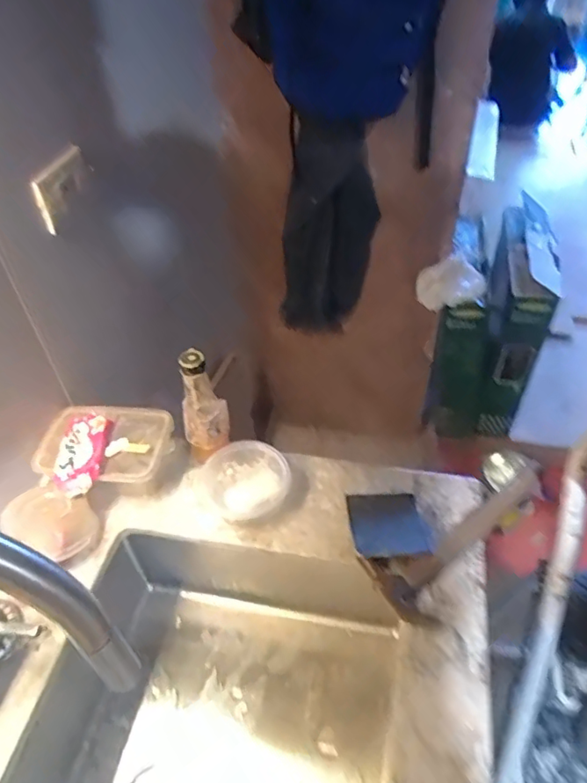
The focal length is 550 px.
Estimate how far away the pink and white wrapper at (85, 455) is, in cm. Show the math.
Edge pixels: (92, 413), (69, 497)
Actual size ~ 11.7 cm
Size in the image = sqrt((92 - 69)**2 + (497 - 413)**2) = 87 px
Depth = focal length * actual size / size in the image = 550 * 11.7 / 87 = 74.0 cm
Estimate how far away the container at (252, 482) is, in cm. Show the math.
Edge pixels: (201, 479), (292, 479)
Actual size ~ 12.3 cm
Size in the image = 292 - 201 = 91 px
Depth = focal length * actual size / size in the image = 550 * 12.3 / 91 = 74.3 cm
